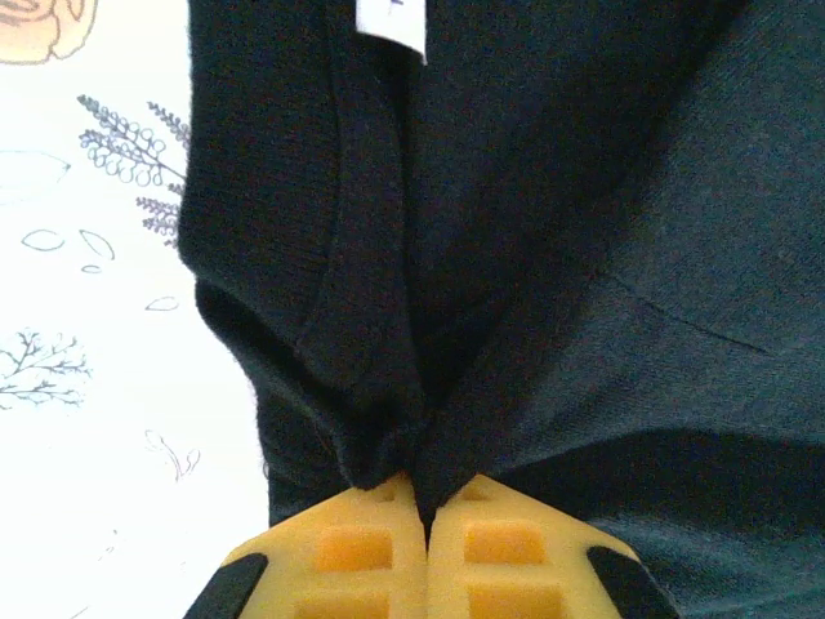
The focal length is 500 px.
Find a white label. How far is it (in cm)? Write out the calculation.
Pixel: (391, 26)
Edge pixels: (357, 32), (426, 32)
Span in the image = 426 − 357 = 69 px
Physical span ≈ 1.1 cm
Distance = focal length × physical span ÷ span in the image = 500 × 1.1 ÷ 69 = 8.0 cm
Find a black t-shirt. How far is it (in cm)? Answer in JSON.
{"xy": [554, 232], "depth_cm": 9.1}
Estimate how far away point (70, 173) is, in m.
0.082
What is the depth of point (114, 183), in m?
0.083
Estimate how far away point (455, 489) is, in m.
0.080
